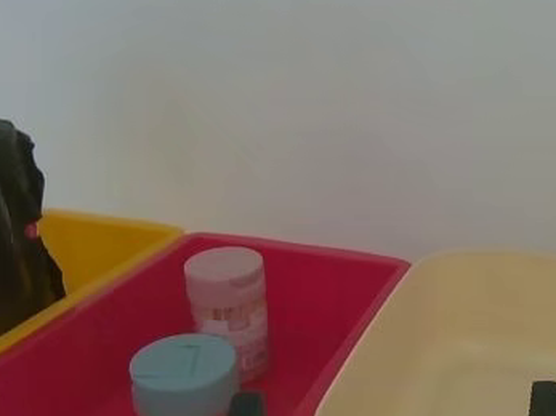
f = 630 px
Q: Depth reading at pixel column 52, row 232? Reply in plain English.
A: Around 558 mm.
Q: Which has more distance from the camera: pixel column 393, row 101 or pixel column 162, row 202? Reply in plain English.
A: Pixel column 162, row 202, I'd say.
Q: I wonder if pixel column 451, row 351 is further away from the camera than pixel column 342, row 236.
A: No.
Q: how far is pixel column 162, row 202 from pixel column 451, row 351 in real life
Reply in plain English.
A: About 325 mm apart.
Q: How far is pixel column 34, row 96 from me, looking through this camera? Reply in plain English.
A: About 659 mm.
